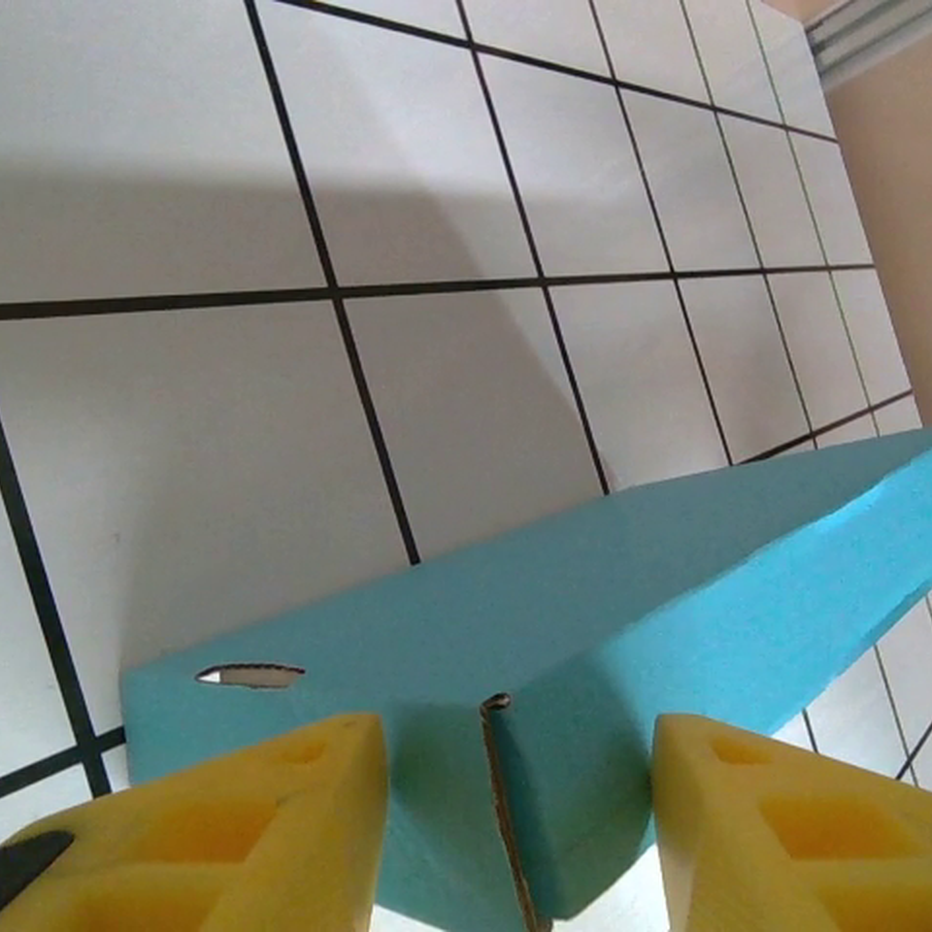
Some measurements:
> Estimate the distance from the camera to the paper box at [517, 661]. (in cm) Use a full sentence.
Along the camera's viewing axis, the paper box is 9.8 centimetres out.
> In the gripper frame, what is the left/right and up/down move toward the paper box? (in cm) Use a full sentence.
Aligning the claw with the paper box in the gripper's frame takes 0.0 centimetres to the right and 0.7 centimetres up.
